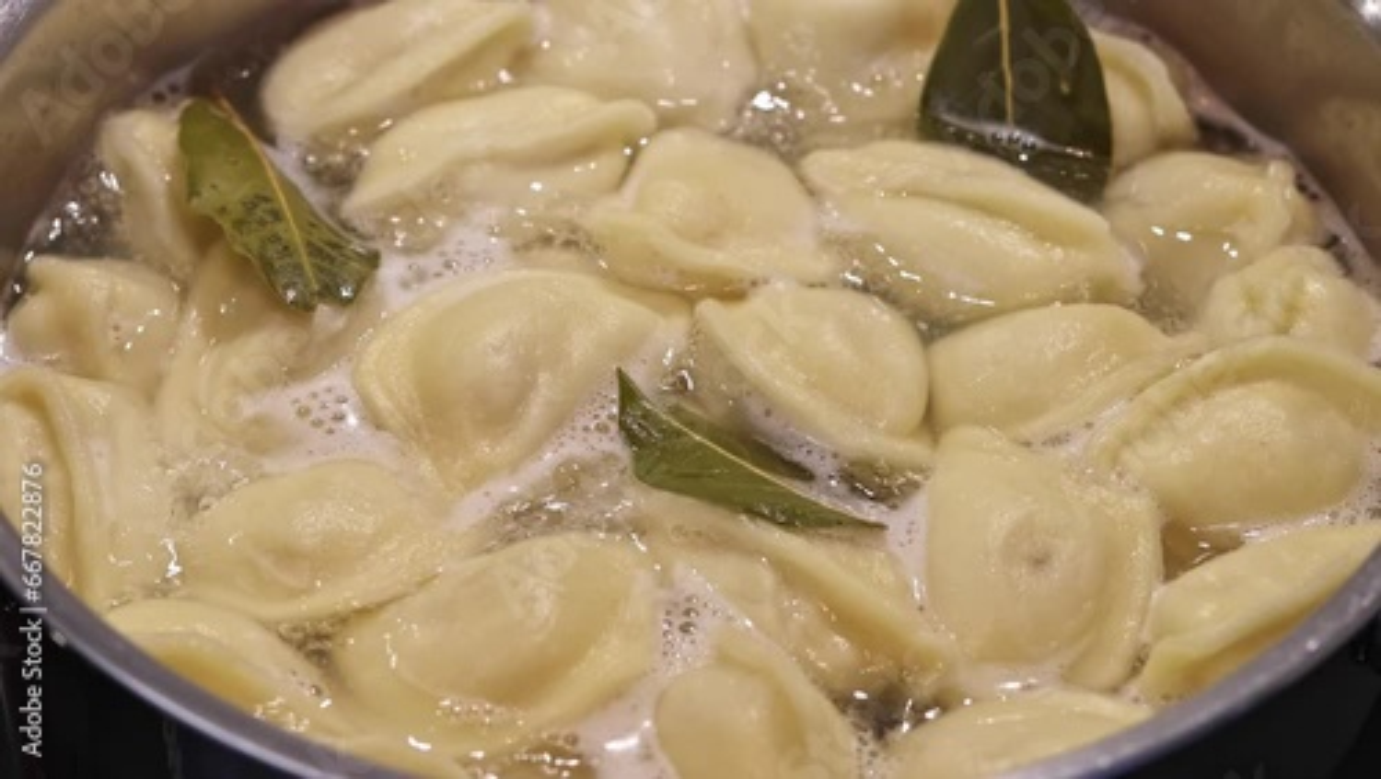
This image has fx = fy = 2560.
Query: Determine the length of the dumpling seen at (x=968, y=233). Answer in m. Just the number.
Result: 0.063
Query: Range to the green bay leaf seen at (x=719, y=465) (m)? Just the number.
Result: 0.423
